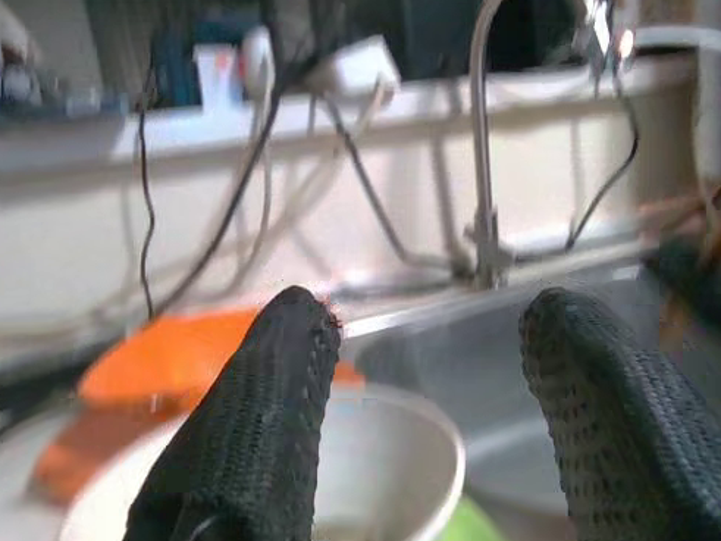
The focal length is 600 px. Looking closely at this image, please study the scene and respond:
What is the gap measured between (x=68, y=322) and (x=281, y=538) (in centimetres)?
60.8

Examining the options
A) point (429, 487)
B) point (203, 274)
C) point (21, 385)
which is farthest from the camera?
point (203, 274)

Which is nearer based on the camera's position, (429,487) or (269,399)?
(269,399)

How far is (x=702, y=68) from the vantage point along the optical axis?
72.1cm

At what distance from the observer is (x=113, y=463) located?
28.0cm

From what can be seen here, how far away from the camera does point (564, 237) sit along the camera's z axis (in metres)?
0.805

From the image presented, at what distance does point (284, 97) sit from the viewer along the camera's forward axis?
0.629m

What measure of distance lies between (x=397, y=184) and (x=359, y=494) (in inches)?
18.47

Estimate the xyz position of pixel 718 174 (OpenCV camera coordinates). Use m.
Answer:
(0.454, -0.122, 0.735)

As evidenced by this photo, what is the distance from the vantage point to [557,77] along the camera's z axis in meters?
0.728

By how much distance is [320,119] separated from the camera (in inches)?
25.17

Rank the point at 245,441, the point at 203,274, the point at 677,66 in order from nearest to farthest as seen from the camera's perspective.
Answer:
the point at 245,441
the point at 203,274
the point at 677,66

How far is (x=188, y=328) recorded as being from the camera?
0.527 m

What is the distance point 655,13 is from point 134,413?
2.693 feet

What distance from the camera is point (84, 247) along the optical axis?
596mm

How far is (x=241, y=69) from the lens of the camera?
64.6 cm

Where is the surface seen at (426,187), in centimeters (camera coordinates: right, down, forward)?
(8.2, -10.1, 73.2)

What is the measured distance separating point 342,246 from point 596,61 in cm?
34.3

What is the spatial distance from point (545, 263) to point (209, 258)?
0.436 m

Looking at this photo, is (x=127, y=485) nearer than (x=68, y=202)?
Yes

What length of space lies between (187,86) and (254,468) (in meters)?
0.652

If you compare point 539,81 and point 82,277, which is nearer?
point 82,277

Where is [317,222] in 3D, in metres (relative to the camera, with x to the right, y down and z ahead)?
(-0.049, -0.054, 0.693)
